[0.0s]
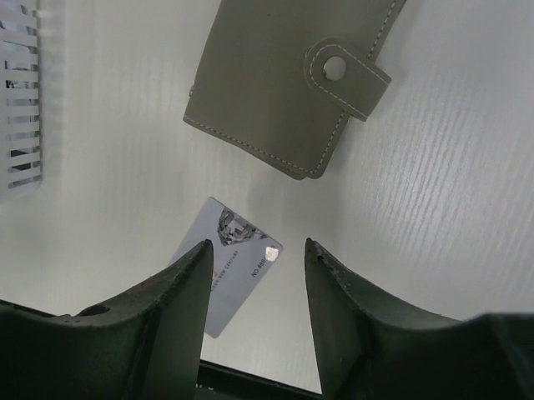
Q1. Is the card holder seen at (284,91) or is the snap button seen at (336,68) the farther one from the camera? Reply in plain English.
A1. Of the card holder seen at (284,91) and the snap button seen at (336,68), the more remote from the camera is the card holder.

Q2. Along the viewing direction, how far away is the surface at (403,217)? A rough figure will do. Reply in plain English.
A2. The photo places the surface at (403,217) at a depth of 170 millimeters.

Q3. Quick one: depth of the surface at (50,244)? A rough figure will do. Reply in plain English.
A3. Measured from the camera, the surface at (50,244) is 230 millimeters away.

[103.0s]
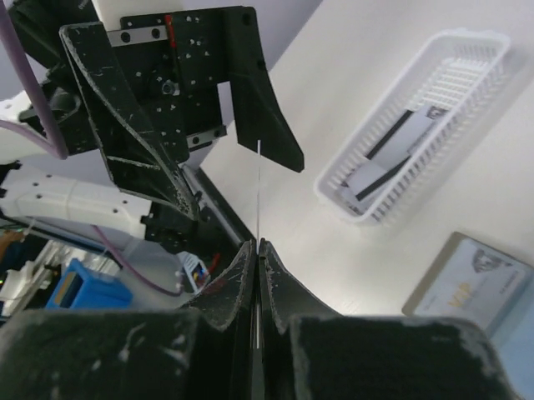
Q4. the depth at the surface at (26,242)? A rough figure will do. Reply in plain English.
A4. The z-distance from the camera to the surface at (26,242) is 1278 millimeters.

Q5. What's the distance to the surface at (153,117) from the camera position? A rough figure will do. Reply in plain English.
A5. The surface at (153,117) is at a depth of 224 millimeters.

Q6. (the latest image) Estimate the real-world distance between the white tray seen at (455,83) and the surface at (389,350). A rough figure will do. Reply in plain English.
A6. The estimated distance from the surface at (389,350) to the white tray seen at (455,83) is 476 millimeters.

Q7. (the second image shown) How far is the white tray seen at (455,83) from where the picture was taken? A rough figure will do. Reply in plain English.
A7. Seen from the camera, the white tray seen at (455,83) lies at a depth of 414 millimeters.

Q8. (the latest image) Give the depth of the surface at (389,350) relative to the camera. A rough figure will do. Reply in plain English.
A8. The scene depth at the surface at (389,350) is 31 millimeters.

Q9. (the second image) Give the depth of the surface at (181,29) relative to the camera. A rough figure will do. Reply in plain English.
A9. The surface at (181,29) is at a depth of 213 millimeters.

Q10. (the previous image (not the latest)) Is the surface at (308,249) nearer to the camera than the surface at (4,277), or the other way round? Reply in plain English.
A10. The nearer to the camera, of the surface at (4,277) and the surface at (308,249), is the surface at (308,249).

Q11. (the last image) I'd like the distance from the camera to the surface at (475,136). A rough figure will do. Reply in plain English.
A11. In camera coordinates, the surface at (475,136) has a depth of 372 millimeters.

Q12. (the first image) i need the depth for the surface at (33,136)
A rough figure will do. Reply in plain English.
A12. The distance from the camera to the surface at (33,136) comes out to 200 millimeters.

